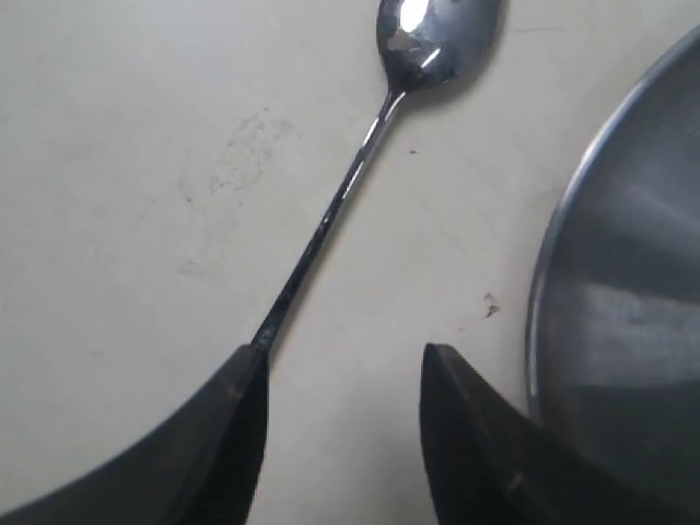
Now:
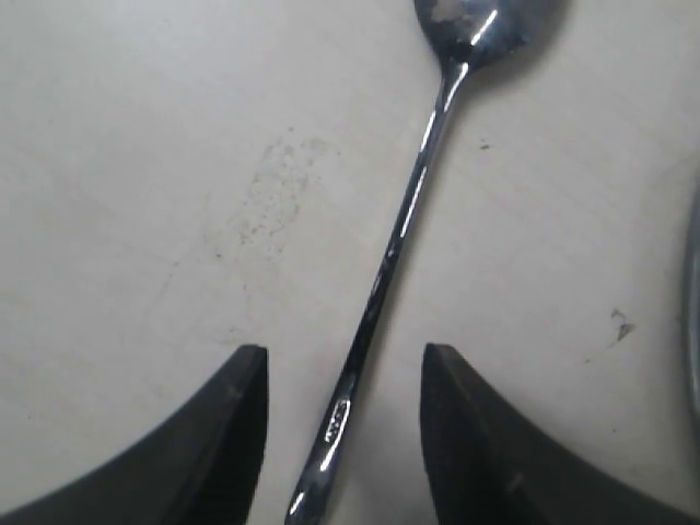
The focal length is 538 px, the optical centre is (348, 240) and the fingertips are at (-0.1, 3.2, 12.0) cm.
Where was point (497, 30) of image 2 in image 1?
[437, 63]
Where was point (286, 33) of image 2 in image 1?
[274, 32]
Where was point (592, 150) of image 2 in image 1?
[491, 170]
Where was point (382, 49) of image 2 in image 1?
[346, 62]
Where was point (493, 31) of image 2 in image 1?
[434, 64]
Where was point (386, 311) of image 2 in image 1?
[315, 267]
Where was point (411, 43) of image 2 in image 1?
[370, 62]
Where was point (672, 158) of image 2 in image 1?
[547, 186]
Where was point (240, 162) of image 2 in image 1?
[219, 128]
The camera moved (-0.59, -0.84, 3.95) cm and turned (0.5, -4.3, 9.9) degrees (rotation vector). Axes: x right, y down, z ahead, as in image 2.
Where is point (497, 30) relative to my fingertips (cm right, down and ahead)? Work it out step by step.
In image 1: (437, 63)
Lens distortion: small
Without the rotation = (437, 63) rotated by (-0.5, 4.3, -9.9) degrees = (447, 50)
Shift in x = 447 − 497 = -50 px
Pixels from centre = 447 − 348 = 99 px
Depth = (focal length × move right − pixels from centre × move ahead) ÷ shift = (538 × (-0.59) − 99 × 3.95) ÷ (-50) = (-317.42 − 391.05) ÷ (-50) = -708.47 ÷ (-50) = 14.2 cm
Right of the camera = (x − centre x) × depth ÷ focal length = (497 − 348) × 14.2 ÷ 538 = 3.9 cm
Down from the camera = (y − centre y) × depth ÷ focal length = (30 − 240) × 14.2 ÷ 538 = -5.5 cm
From the fingertips = (right, down, depth) − fingertips = (3.9, -5.5, 14.2) − (-0.1, 3.2, 12.0) = (4.0, -8.7, 2.2) cm
If I closed now, would that point be between the fingertips? no
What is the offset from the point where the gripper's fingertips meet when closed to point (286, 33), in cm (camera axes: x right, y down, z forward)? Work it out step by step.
In image 1: (274, 32)
Lens distortion: small
Without the rotation = (274, 32) rotated by (-0.5, 4.3, -9.9) degrees = (281, 52)
Shift in y = 52 − 33 = 19 px
Pixels from centre = 52 − 240 = -188 px
Depth = (focal length × move down − pixels from centre × move ahead) ÷ shift = (538 × (-0.84) − (-188) × 3.95) ÷ 19 = (-451.92 − (-742.6)) ÷ 19 = 290.68 ÷ 19 = 15.3 cm
Right of the camera = (x − centre x) × depth ÷ focal length = (286 − 348) × 15.3 ÷ 538 = -1.8 cm
Down from the camera = (y − centre y) × depth ÷ focal length = (33 − 240) × 15.3 ÷ 538 = -5.9 cm
From the fingertips = (right, down, depth) − fingertips = (-1.8, -5.9, 15.3) − (-0.1, 3.2, 12.0) = (-1.7, -9.1, 3.3) cm
If I closed now, would that point be between the fingertips? no
